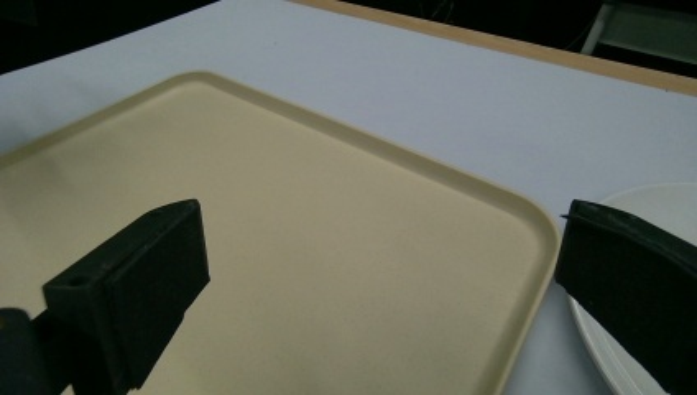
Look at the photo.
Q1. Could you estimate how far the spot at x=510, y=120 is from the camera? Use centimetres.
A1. 31.5 centimetres.

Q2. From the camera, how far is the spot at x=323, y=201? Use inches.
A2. 10.0 inches.

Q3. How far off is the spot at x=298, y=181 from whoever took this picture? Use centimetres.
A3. 26.9 centimetres.

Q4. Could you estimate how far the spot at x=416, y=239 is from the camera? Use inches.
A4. 8.9 inches.

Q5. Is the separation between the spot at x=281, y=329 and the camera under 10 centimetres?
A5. No.

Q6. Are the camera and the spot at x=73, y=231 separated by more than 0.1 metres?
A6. Yes.

